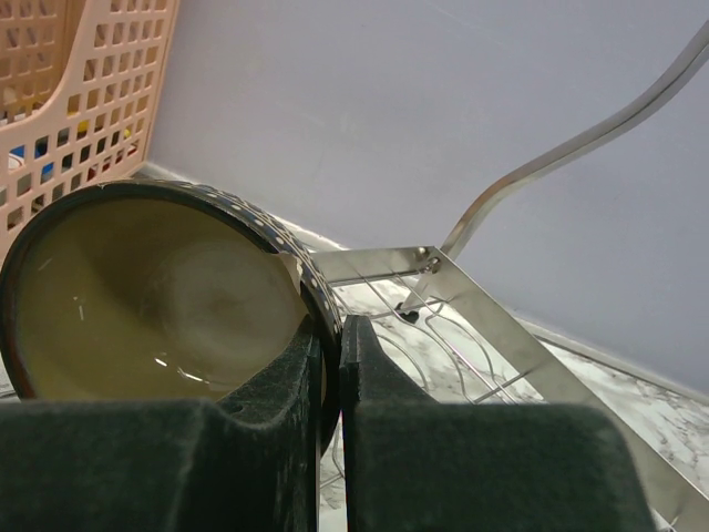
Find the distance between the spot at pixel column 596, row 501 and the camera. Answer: Roughly 30 millimeters.
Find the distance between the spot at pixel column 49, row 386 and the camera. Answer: Roughly 145 millimeters.
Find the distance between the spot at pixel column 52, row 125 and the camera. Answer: Roughly 262 millimeters.
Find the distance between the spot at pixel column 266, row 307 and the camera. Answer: Roughly 165 millimeters.
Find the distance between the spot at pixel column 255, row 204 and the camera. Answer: Roughly 454 millimeters.
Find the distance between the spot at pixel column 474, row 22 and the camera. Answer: Roughly 366 millimeters.
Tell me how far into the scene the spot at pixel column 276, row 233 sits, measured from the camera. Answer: Roughly 116 millimeters.
